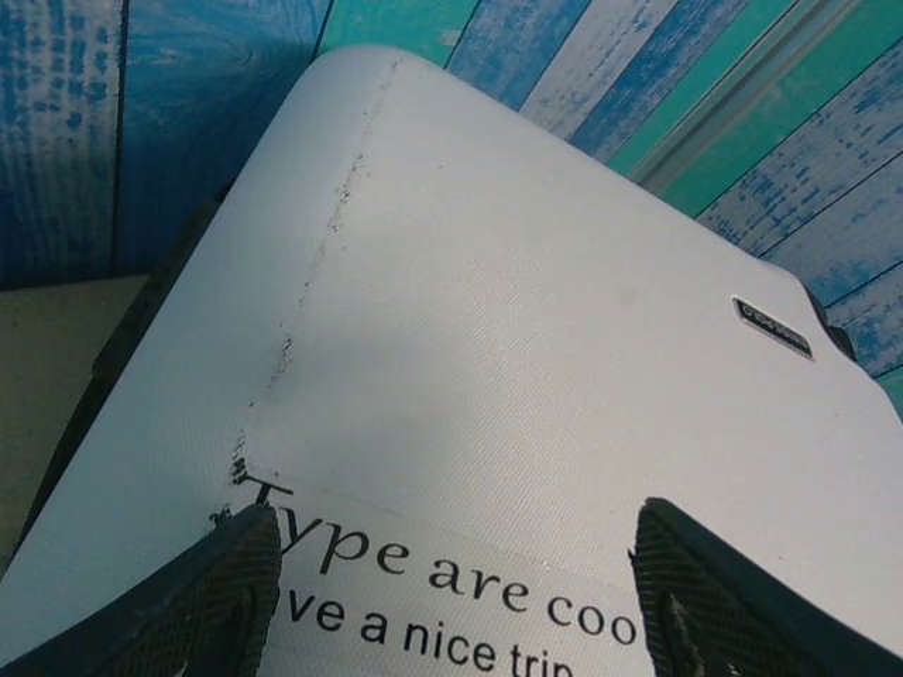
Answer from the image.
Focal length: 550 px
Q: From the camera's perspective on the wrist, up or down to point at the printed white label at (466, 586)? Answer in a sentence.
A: Head down to aim at the printed white label at (466, 586).
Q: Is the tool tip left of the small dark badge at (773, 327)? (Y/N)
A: Y
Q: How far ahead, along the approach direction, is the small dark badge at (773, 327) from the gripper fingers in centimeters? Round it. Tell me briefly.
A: Roughly 18 cm.
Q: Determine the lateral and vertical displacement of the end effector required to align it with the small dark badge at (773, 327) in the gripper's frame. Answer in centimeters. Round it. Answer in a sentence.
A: To center the small dark badge at (773, 327) on the tool axis, the gripper moves 16 cm to the right and 5 cm down.
